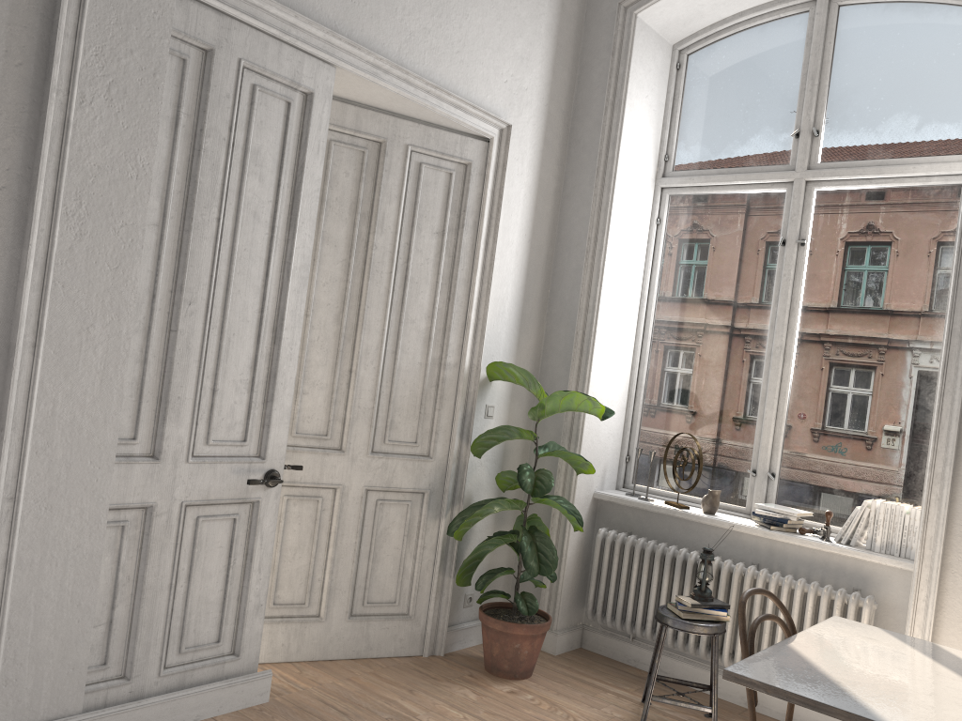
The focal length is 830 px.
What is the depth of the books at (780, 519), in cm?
440.7
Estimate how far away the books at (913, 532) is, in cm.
402.7
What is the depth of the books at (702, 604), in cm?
406.3
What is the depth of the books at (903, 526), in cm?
406.9
